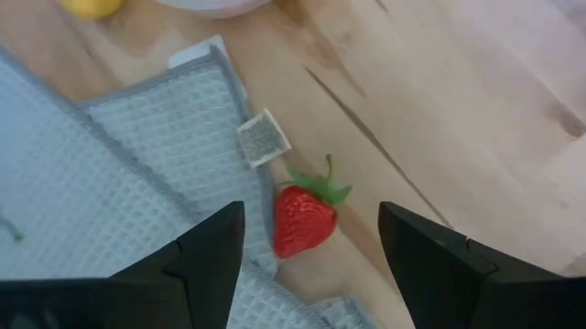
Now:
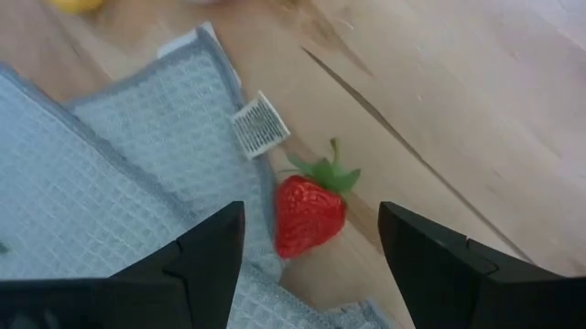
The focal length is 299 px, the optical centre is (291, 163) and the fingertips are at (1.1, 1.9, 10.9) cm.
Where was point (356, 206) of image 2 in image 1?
[345, 215]
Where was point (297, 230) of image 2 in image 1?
[293, 235]
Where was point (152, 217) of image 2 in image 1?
[160, 214]
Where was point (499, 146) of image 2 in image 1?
[470, 168]
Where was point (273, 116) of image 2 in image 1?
[276, 131]
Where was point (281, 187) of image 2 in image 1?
[281, 197]
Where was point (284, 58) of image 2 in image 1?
[287, 75]
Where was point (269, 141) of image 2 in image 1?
[271, 152]
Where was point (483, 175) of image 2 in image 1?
[456, 193]
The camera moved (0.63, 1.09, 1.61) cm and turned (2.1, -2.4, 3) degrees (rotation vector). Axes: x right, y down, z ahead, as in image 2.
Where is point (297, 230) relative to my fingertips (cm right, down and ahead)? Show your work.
Match in image 1: (293, 235)
Lens distortion: small
Corrected for the turn = (293, 235) rotated by (-2.1, 2.4, -3) degrees = (310, 246)
Parallax in y = 246 - 230 = 16 px
Pixels from centre = 246 - 163 = 83 px
Depth = (focal length × move down - pixels from centre × move ahead) / parallax = (299 × 1.09 - 83 × 1.61) / 16 = (325.91 - 133.63) / 16 = 192.28 / 16 = 12.0 cm
Right of the camera = (x - centre x) × depth / focal length = (297 - 291) × 12.0 / 299 = 0.2 cm
Down from the camera = (y - centre y) × depth / focal length = (230 - 163) × 12.0 / 299 = 2.7 cm
Offset = (right, down, depth) - fingertips = (0.2, 2.7, 12.0) - (1.1, 1.9, 10.9) = (-0.9, 0.8, 1.1) cm
Between the fingers? maybe
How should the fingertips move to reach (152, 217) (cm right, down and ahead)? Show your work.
Match in image 1: (160, 214)
Lens distortion: small
Corrected for the turn = (160, 214) rotated by (-2.1, 2.4, -3) degrees = (177, 231)
Parallax in x = 177 - 152 = 25 px
Pixels from centre = 177 - 291 = -114 px
Depth = (focal length × move right - pixels from centre × move ahead) / parallax = (299 × 0.63 - (-114) × 1.61) / 25 = (188.37 - (-183.54)) / 25 = 371.91 / 25 = 14.9 cm
Right of the camera = (x - centre x) × depth / focal length = (152 - 291) × 14.9 / 299 = -6.9 cm
Down from the camera = (y - centre y) × depth / focal length = (217 - 163) × 14.9 / 299 = 2.7 cm
Offset = (right, down, depth) - fingertips = (-6.9, 2.7, 14.9) - (1.1, 1.9, 10.9) = (-8.0, 0.8, 4.0) cm
Between the fingers? no
